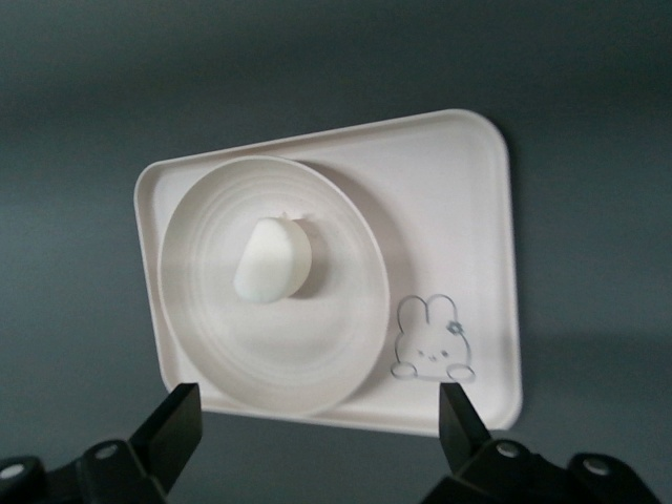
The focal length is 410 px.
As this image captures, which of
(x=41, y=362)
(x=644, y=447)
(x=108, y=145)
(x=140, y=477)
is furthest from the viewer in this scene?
(x=41, y=362)

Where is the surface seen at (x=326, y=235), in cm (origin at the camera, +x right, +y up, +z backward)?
(-0.9, 1.3, -30.4)

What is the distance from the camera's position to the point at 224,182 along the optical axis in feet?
1.064

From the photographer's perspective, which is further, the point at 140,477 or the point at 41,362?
the point at 41,362

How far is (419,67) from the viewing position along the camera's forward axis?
0.266 meters

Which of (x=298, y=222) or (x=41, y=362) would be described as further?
(x=41, y=362)

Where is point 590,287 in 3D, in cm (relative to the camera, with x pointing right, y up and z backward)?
(15.5, -2.1, -24.9)

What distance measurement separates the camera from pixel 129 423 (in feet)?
1.337

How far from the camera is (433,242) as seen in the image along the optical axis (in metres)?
0.275

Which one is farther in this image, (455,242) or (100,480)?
(455,242)

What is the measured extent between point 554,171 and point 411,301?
124mm

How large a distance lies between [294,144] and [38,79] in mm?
284

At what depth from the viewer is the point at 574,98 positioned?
238 mm

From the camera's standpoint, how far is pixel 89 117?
372mm

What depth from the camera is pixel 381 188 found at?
0.283m

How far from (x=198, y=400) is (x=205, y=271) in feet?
0.694

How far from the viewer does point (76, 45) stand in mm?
365

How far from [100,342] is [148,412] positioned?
86 mm

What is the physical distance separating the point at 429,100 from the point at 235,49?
0.513 feet

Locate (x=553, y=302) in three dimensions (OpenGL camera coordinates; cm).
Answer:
(13.7, -3.1, -25.7)

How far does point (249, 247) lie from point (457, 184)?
0.483ft

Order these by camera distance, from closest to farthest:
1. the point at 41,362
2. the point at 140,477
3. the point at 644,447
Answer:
the point at 140,477, the point at 644,447, the point at 41,362

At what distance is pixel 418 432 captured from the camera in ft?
0.968
